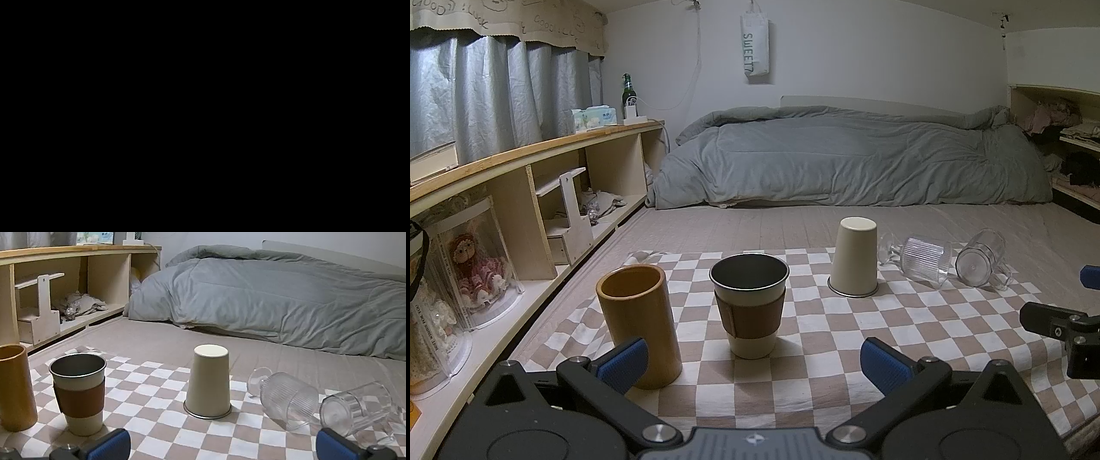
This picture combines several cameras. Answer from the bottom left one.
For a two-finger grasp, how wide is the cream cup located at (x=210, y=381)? 66 mm
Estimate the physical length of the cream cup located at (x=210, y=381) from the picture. 121 mm
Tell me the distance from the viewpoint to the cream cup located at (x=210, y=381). 451 mm
